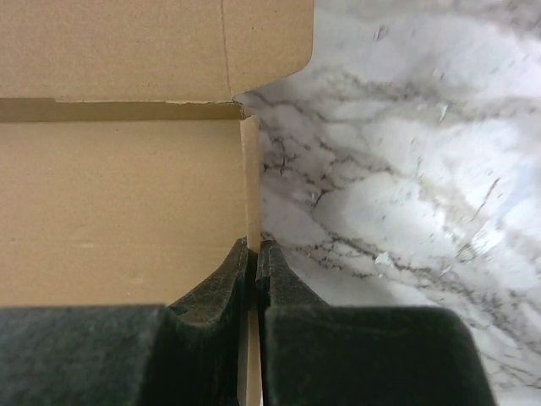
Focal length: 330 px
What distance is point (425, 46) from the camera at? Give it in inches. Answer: 7.4 in
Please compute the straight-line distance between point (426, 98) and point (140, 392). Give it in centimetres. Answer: 20.1 cm
